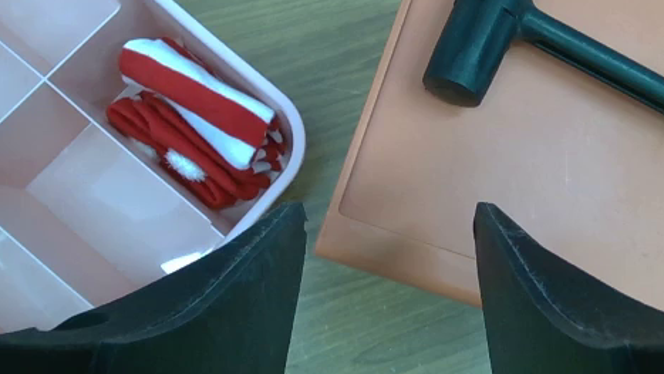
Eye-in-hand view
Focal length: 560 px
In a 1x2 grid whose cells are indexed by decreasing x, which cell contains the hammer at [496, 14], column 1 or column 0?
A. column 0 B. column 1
A.
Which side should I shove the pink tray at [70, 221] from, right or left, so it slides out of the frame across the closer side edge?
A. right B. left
A.
